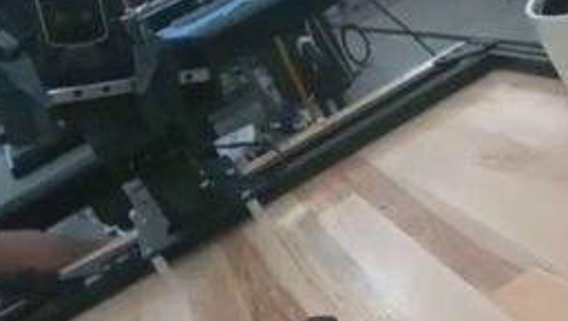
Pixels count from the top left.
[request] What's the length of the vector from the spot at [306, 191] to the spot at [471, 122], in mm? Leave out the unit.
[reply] 183
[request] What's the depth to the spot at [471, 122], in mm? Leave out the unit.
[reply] 688
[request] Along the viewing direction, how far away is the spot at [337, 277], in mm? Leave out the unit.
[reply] 542
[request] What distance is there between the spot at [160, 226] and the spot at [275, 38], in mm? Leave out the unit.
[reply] 513
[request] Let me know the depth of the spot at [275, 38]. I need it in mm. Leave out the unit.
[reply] 1205
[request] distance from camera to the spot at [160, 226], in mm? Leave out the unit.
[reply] 781
